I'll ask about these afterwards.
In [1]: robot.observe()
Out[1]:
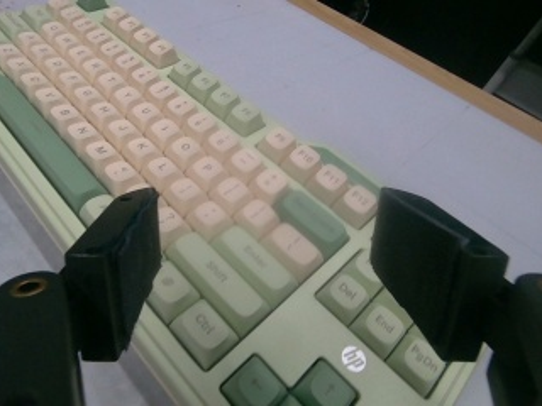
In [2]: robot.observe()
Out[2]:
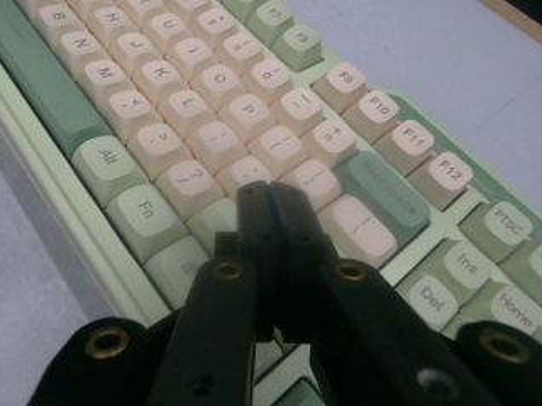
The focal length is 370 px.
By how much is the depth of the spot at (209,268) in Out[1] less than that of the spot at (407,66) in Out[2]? 95 millimetres
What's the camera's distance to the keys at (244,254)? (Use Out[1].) 165 millimetres
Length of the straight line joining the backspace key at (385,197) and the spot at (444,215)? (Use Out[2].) 29 millimetres
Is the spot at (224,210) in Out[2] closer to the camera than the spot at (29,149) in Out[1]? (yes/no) Yes
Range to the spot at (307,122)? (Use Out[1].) 299 millimetres
